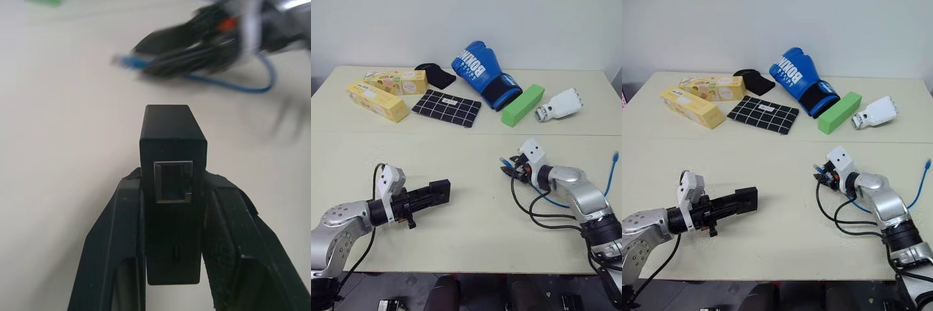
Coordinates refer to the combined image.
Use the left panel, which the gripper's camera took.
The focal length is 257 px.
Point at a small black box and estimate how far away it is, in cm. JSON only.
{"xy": [173, 170], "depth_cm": 7.8}
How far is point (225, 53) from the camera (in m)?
0.240
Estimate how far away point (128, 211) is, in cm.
7.1
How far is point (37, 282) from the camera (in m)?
0.120
